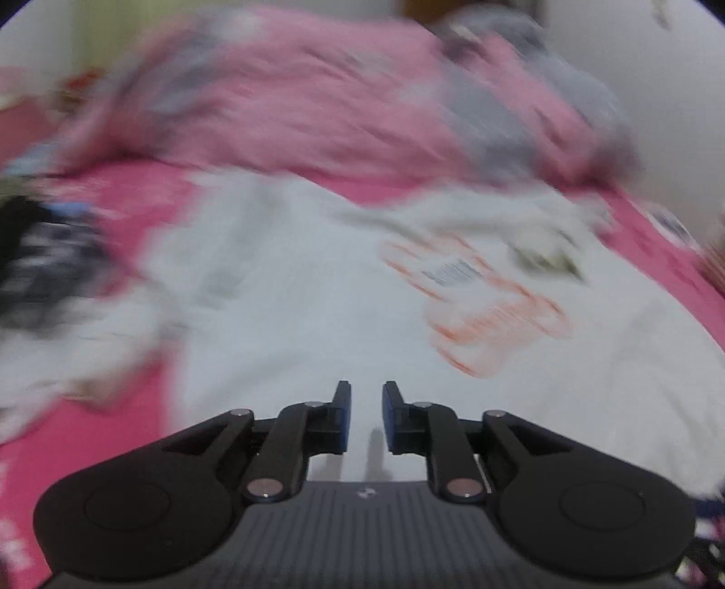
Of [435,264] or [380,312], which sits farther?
[435,264]

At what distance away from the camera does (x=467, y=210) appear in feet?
1.267

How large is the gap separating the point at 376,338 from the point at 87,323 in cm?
27.6

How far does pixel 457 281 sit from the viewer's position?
317 millimetres

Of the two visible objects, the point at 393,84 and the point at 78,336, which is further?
the point at 393,84

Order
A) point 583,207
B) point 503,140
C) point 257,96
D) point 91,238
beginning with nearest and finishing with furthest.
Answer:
point 91,238
point 583,207
point 503,140
point 257,96

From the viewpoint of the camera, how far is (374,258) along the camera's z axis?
0.331m

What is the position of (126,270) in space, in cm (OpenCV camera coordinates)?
(-27.5, -4.4, 31.6)

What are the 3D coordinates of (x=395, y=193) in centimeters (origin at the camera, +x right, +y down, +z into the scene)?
(4.4, -16.7, 46.7)

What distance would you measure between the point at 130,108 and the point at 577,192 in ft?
3.310

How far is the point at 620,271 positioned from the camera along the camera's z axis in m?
0.352

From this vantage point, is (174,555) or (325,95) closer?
(174,555)

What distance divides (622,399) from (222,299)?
344 mm

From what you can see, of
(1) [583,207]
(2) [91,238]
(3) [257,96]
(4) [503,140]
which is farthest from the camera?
(3) [257,96]

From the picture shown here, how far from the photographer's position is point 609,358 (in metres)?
0.241

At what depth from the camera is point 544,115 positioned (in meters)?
0.480

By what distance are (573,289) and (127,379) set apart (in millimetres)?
425

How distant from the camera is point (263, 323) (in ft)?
0.837

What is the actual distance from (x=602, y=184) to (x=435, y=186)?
459 mm

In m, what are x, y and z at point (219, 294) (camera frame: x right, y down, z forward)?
(-0.123, -0.012, 0.267)

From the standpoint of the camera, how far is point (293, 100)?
1.747 feet

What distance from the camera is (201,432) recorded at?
0.263 feet

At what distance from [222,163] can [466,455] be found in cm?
60.8
